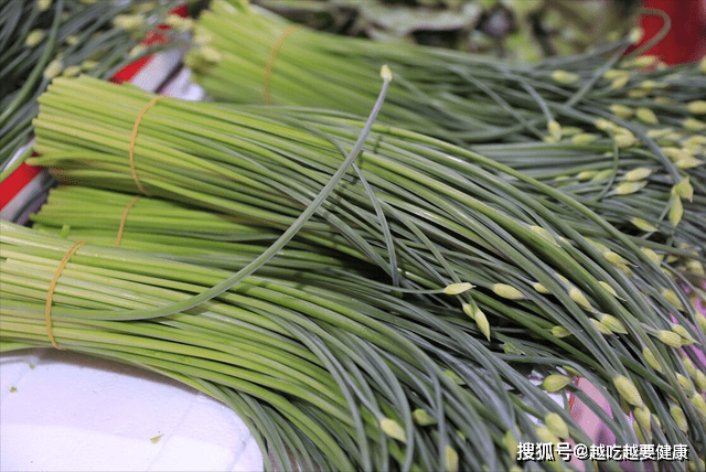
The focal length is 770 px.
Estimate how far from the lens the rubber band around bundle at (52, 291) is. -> 0.425 m
